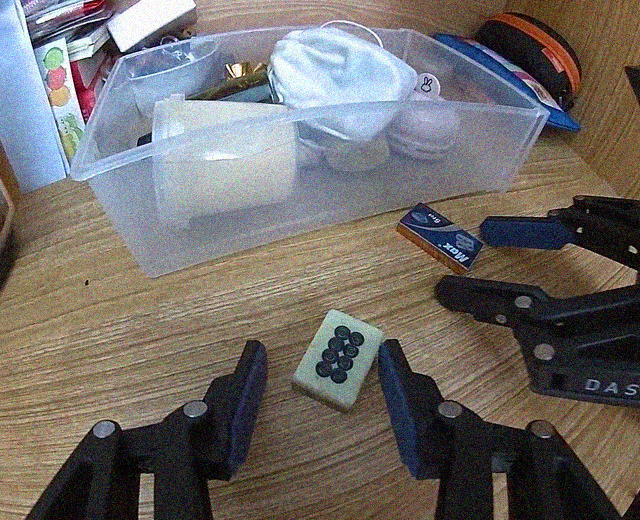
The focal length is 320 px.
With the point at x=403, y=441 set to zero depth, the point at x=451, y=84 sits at 14.8 cm.
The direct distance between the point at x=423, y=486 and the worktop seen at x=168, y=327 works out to 12.9 cm.
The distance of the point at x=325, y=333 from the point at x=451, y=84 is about 23.2 cm.
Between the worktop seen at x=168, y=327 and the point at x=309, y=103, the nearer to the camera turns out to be the worktop seen at x=168, y=327.
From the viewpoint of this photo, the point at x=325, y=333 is 12.0 cm away.
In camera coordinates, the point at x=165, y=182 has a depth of 10.6 cm.
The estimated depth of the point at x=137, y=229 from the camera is 11.8 cm.
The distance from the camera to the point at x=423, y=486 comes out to 9.8 cm.
